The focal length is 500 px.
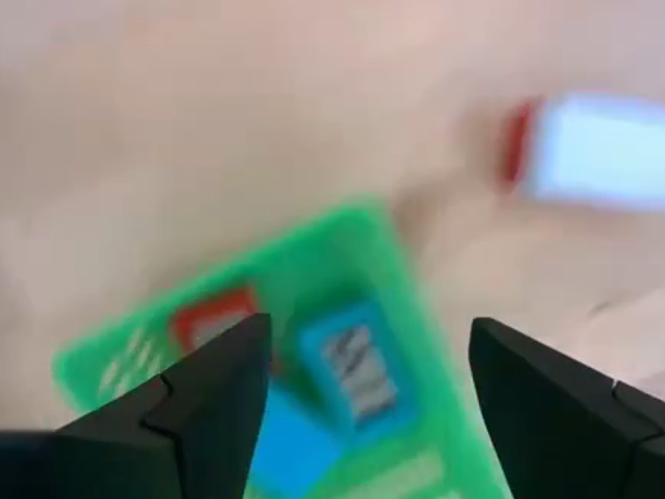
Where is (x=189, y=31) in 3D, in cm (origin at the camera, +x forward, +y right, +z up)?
(18.5, -5.4, 8.2)

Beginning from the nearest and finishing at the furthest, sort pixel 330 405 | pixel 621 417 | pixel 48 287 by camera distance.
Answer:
pixel 621 417 → pixel 48 287 → pixel 330 405

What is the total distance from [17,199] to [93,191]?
0.029m

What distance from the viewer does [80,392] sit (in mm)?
214

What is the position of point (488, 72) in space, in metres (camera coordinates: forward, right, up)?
(0.210, 0.066, 0.075)

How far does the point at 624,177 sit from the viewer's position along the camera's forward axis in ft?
0.654

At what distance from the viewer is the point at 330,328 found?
0.215m

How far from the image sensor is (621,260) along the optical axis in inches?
9.68

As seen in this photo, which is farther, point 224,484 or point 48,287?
point 48,287

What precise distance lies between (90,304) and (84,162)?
0.059 meters

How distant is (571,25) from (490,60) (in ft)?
0.127

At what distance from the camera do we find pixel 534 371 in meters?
0.079

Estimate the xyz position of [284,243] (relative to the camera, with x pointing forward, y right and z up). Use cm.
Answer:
(21.3, -2.1, 0.3)

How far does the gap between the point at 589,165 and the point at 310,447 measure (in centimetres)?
16.1

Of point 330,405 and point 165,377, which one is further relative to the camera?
point 330,405

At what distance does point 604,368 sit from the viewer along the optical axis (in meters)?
0.261

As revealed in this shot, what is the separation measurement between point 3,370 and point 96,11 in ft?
0.495

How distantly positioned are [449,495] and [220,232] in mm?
186

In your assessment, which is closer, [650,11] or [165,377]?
[165,377]

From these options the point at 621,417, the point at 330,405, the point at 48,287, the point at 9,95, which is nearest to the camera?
the point at 621,417

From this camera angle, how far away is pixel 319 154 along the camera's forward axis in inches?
8.10

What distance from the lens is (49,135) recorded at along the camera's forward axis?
0.185 m

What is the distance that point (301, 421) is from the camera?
205mm
